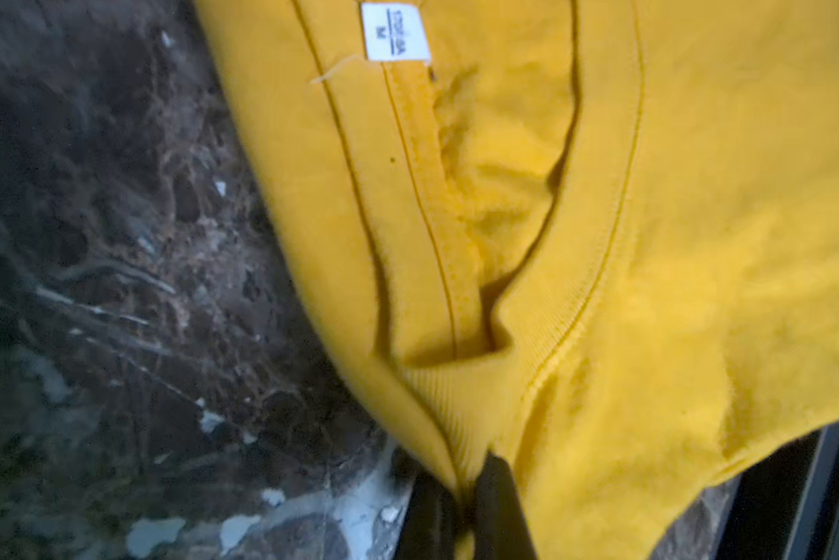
Query: What's the actual width across the small white square tag (millimeters)? No need to be exact. Format: JSON
Result: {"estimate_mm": 15}
Query: depth from camera for the small white square tag
Measure in millimeters. No need to be exact. Format: JSON
Result: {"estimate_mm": 115}
